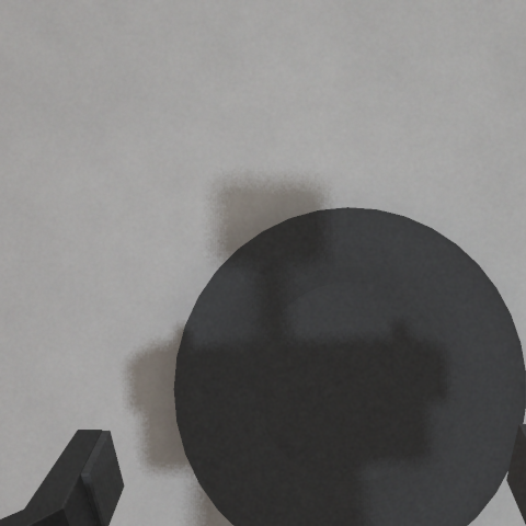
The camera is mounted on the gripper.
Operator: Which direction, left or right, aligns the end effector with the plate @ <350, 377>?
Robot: right
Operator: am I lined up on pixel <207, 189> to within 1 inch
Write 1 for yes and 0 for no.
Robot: 0
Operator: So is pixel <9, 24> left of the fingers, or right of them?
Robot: left
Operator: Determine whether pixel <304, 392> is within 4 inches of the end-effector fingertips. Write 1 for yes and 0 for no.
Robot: 0
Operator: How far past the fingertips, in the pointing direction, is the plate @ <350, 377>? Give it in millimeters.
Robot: 152 millimeters
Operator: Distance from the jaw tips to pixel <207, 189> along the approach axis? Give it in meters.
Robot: 0.217 meters
